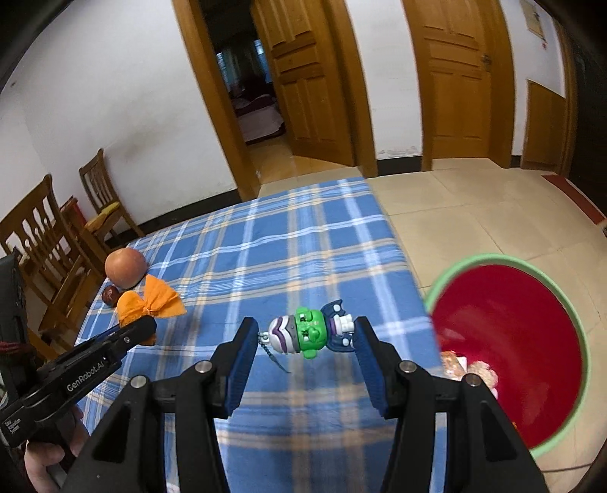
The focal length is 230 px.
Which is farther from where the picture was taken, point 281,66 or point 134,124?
point 281,66

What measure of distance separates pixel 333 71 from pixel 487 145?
149.8cm

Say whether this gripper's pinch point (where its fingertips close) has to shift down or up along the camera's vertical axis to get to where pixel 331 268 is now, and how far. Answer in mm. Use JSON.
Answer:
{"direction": "up", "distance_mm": 32}

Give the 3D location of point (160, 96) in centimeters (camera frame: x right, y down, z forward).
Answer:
(-93.0, -108.3, 99.2)

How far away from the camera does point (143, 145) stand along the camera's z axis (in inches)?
47.73

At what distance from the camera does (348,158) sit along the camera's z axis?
167.1 centimetres

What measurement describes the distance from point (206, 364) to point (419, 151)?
1.75 meters

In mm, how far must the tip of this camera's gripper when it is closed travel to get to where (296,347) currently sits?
20

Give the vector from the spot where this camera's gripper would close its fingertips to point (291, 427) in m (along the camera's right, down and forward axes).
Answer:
(-0.011, 0.087, 0.014)

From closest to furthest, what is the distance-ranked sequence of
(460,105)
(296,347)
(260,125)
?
(296,347) → (460,105) → (260,125)

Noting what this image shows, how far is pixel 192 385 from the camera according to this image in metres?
0.07

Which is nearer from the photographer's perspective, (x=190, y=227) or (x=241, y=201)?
(x=190, y=227)

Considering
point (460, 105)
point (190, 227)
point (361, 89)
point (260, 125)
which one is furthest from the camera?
point (260, 125)

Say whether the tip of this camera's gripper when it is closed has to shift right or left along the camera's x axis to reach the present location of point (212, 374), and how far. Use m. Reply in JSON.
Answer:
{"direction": "left", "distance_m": 0.034}

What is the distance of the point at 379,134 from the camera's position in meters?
1.29

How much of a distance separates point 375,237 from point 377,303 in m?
0.09

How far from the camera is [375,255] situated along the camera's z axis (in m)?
0.24

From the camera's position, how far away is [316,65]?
122.6 centimetres

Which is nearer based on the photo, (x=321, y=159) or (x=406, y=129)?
(x=406, y=129)

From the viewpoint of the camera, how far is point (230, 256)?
0.30 meters

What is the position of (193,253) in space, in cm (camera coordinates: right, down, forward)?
(-17.1, -1.6, 33.1)

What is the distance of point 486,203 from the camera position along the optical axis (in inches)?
42.40

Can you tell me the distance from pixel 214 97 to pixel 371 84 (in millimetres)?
953

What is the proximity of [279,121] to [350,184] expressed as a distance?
3.09m

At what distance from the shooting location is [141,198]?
150.3cm

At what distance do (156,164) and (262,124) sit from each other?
6.462 ft

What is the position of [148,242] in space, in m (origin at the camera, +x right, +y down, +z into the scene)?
(-0.328, -0.044, 0.413)
